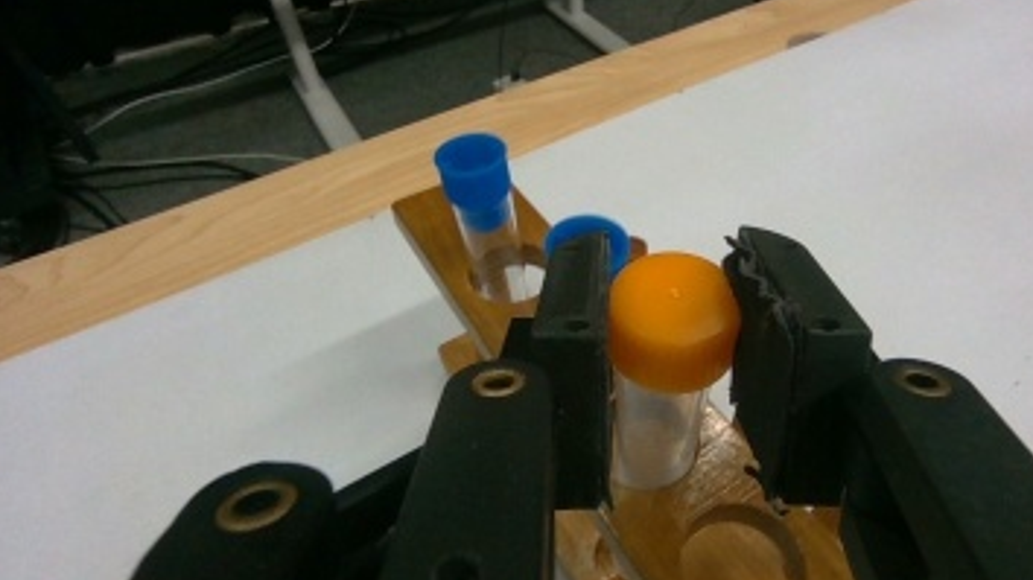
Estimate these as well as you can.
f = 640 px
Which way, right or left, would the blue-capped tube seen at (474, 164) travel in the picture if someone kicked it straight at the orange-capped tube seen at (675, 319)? right
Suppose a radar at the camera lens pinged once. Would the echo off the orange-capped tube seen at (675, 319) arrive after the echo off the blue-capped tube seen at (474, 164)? no
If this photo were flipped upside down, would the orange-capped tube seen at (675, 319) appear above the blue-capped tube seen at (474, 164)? yes
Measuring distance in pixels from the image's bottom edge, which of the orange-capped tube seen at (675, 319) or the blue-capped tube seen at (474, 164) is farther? the blue-capped tube
